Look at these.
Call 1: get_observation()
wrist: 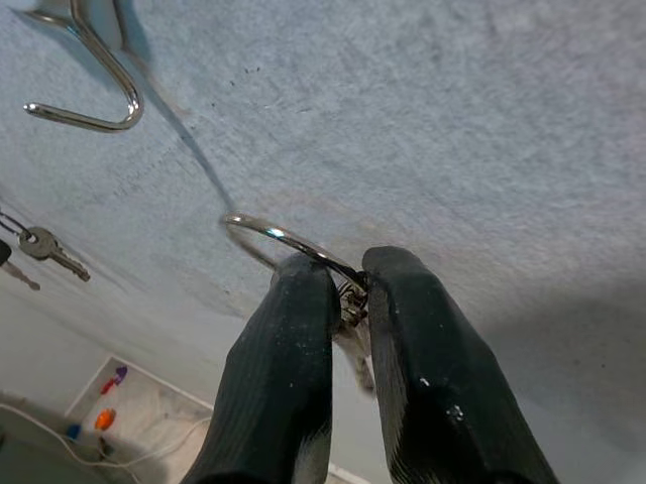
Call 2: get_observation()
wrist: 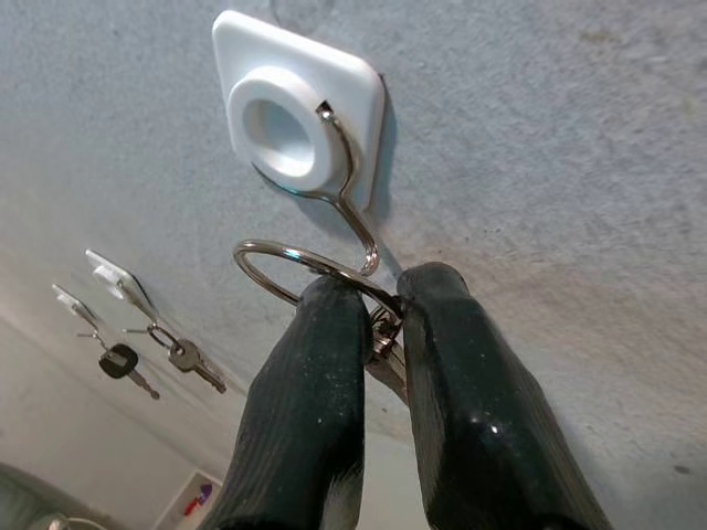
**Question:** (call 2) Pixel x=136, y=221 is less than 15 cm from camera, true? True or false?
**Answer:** false

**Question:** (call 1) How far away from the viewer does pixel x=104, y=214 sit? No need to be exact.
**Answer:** The z-distance from the camera to pixel x=104, y=214 is 20 cm.

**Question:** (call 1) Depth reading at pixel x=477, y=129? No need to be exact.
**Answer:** The image puts pixel x=477, y=129 at a depth of 7 cm.

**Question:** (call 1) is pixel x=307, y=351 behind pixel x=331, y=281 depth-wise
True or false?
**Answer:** false

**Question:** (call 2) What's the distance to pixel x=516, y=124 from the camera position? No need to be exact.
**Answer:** The camera sees pixel x=516, y=124 at a depth of 8 cm.

